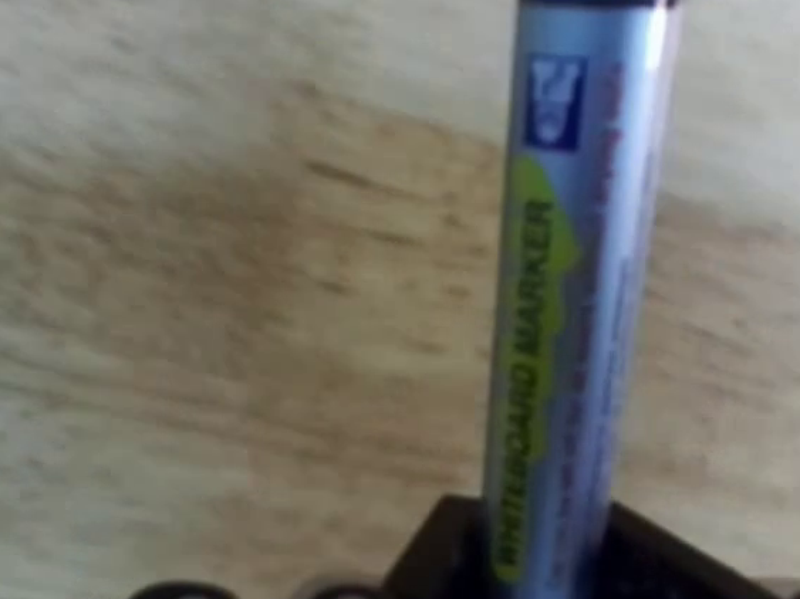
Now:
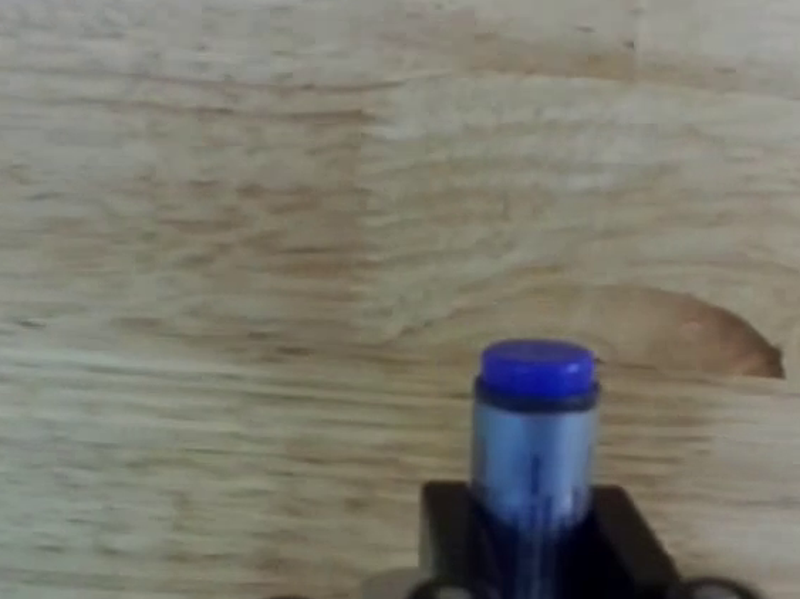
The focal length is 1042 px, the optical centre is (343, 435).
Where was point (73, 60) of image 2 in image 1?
[190, 389]
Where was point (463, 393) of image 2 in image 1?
out of view
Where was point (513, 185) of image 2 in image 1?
hidden
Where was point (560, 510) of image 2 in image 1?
moved
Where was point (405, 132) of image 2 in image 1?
hidden
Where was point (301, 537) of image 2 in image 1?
out of view
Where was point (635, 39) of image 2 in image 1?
[707, 456]
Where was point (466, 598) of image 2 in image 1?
on the gripper
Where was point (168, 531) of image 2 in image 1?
out of view
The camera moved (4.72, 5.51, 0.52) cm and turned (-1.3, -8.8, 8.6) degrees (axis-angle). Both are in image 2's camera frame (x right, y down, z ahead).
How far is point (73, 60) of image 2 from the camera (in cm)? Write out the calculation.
Match in image 1: (190, 389)
Lens distortion: small
Without the rotation = (190, 389) rotated by (1.3, 8.8, -8.6) degrees = (344, 377)
Disparity in y = 377 − 60 = 317 px
Pixels from centre = 377 − 435 = -58 px
Depth = (focal length × move down − pixels from centre × move ahead) ÷ disparity = (1042 × 5.51 − (-58) × 0.52) ÷ 317 = (5741.42 − (-30.16)) ÷ 317 = 5771.58 ÷ 317 = 18.2 cm
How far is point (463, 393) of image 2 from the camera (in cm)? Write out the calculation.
Match in image 1: out of view, so can't triangulate
Depth by eye ≈ 20.4 cm
